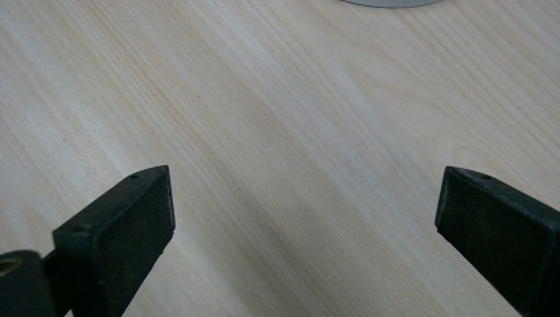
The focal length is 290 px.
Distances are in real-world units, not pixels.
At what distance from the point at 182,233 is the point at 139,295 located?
0.03 metres

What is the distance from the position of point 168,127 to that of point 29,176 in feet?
0.23

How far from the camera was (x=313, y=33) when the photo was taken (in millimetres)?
170

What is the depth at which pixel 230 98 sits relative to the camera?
6.16 inches

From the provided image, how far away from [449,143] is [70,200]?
7.96 inches

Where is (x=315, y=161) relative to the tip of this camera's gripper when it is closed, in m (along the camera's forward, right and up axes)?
(0.041, 0.010, 0.005)

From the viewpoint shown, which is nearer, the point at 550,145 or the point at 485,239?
the point at 485,239

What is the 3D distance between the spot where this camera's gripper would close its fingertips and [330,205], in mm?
45

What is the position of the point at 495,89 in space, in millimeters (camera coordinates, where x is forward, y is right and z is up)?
(174, 132, 42)

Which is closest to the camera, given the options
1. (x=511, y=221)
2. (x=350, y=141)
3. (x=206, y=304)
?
(x=511, y=221)

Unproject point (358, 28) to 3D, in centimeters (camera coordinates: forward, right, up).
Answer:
(17.3, 4.8, 7.9)

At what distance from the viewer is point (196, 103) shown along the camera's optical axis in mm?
154

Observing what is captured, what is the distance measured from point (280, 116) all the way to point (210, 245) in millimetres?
75

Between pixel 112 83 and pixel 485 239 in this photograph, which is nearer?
pixel 485 239

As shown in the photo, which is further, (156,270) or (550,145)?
(550,145)

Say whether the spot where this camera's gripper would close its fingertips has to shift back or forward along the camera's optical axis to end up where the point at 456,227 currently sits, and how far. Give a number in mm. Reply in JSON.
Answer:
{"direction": "back", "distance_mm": 27}

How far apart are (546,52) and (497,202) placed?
0.18 m

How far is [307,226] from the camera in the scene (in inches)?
5.76

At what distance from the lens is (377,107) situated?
0.536ft

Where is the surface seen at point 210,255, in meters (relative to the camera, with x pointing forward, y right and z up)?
(0.139, -0.033, -0.047)

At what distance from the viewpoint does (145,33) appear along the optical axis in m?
0.16

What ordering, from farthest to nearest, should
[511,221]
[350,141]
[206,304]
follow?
[350,141], [206,304], [511,221]

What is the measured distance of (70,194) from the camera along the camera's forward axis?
139 millimetres

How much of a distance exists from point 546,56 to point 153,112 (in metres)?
0.24

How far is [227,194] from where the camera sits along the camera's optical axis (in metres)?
0.15

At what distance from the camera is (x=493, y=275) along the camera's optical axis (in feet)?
0.24

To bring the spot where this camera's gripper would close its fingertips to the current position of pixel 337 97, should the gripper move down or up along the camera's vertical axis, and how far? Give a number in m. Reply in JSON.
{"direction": "up", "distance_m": 0.041}
